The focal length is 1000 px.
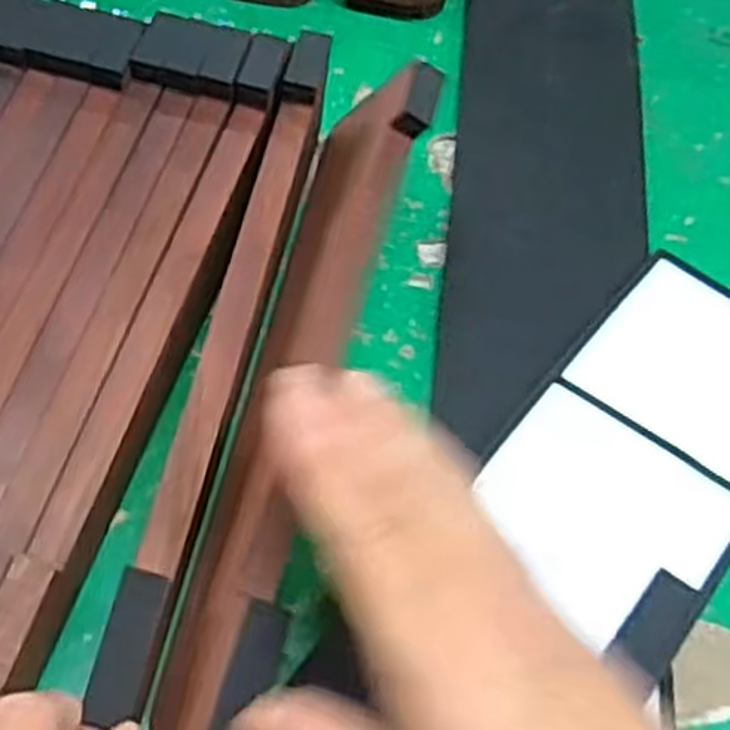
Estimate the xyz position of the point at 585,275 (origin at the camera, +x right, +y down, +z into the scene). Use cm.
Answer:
(10.2, -4.4, 48.0)

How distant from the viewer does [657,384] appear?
1.527 ft

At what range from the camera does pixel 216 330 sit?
39.1 centimetres

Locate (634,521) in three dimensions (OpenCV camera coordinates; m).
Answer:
(0.106, 0.060, 0.424)

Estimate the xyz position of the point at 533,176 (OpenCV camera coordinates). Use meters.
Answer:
(0.084, -0.097, 0.508)

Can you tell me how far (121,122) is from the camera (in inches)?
16.70

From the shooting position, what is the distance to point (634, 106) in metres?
0.551

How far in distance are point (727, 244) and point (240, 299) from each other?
267mm

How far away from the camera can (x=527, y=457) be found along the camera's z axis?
0.437 meters

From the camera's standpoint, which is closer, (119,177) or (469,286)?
(119,177)

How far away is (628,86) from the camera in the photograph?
0.559m

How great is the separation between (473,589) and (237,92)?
24.5 cm

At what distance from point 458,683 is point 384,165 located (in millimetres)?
237

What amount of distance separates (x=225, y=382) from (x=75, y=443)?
61 millimetres

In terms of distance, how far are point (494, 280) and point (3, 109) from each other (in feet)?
0.788

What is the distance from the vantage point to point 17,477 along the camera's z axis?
36.1 cm

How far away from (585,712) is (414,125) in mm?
259

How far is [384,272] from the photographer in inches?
19.08

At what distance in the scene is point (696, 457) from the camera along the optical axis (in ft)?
1.450
